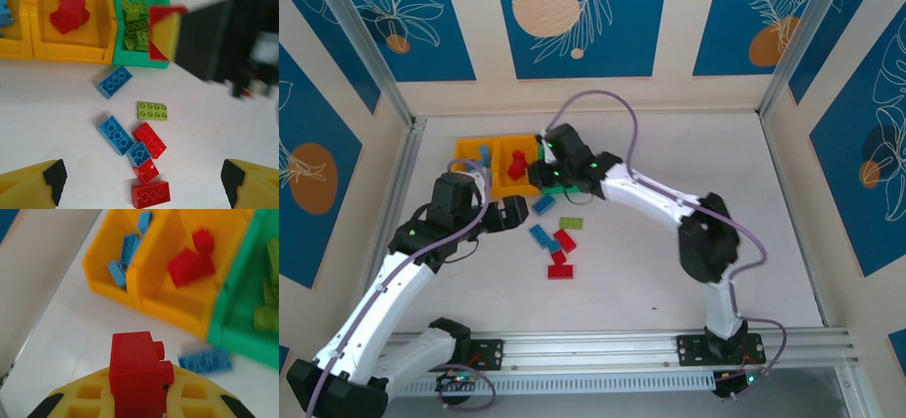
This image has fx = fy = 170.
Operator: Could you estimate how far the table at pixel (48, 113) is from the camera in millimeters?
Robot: The distance between the camera and the table at pixel (48, 113) comes out to 270mm.
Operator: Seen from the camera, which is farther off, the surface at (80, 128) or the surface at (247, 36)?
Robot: Of the surface at (80, 128) and the surface at (247, 36), the more distant from the viewpoint is the surface at (80, 128).
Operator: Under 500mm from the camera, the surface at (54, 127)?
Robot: Yes.
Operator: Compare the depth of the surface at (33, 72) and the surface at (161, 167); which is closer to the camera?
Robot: Comparing how far the surface at (33, 72) and the surface at (161, 167) are from the camera, the nearer is the surface at (33, 72).
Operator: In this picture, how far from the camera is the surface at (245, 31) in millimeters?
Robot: The surface at (245, 31) appears at a camera distance of 116mm.
